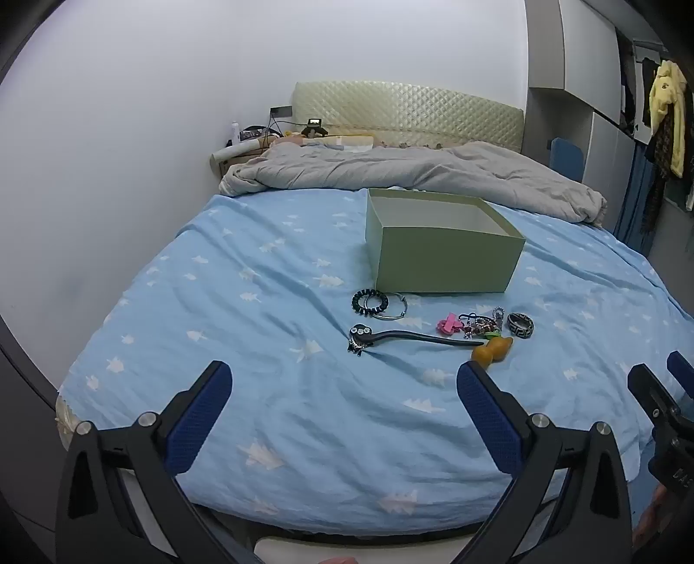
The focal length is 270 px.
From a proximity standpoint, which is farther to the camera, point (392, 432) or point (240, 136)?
point (240, 136)

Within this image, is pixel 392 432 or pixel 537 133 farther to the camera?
pixel 537 133

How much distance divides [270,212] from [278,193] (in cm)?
16.4

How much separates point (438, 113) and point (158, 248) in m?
1.894

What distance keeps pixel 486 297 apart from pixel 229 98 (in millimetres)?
1898

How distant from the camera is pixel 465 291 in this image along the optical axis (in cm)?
39.9

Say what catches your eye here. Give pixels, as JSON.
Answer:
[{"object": "thin metal bangle", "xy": [401, 310]}]

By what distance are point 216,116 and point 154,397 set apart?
1678 millimetres

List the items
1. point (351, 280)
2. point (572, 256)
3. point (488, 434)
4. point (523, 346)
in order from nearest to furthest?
1. point (488, 434)
2. point (523, 346)
3. point (351, 280)
4. point (572, 256)

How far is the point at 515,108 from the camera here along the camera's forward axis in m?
1.373

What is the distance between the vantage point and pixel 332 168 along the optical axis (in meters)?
0.792

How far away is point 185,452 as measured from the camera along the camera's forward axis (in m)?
0.062

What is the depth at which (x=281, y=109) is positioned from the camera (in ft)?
5.286

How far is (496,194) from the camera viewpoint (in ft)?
2.507

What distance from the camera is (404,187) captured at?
828mm

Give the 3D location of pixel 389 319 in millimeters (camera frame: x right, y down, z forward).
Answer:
(61, 45, 354)

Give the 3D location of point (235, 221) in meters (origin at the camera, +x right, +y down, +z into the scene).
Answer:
(-0.271, -0.162, 0.616)

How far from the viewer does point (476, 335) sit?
0.328 meters
